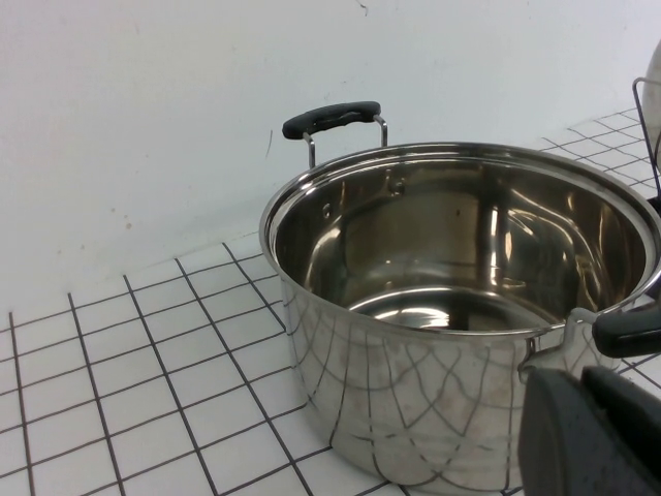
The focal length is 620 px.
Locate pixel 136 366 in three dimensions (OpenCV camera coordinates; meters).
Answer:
(-0.143, 0.083, 0.474)

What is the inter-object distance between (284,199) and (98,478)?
209 mm

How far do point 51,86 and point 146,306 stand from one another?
0.190 m

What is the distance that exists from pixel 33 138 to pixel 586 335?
421mm

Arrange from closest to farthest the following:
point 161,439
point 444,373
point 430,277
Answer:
point 444,373
point 161,439
point 430,277

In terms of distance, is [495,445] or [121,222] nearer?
[495,445]

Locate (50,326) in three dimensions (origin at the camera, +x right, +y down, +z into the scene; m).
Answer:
(-0.228, 0.057, 0.519)

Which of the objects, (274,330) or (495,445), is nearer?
(495,445)

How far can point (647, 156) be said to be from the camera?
2.503 feet

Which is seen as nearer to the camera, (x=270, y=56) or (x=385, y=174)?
(x=385, y=174)

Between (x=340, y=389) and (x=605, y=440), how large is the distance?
0.272 metres

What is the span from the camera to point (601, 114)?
85.6 centimetres

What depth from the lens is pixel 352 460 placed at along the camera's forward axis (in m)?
0.381

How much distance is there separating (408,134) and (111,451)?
449 mm

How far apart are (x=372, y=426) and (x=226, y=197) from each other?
12.63 inches

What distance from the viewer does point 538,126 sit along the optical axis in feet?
2.629

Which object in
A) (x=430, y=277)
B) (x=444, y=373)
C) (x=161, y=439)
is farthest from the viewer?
(x=430, y=277)

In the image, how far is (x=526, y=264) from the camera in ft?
1.489

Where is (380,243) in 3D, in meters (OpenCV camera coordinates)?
(0.043, -0.010, 0.490)

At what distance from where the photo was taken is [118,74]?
0.500 meters

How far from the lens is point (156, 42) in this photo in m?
0.504

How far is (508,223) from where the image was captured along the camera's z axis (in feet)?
1.495

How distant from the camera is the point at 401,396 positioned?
0.319 m
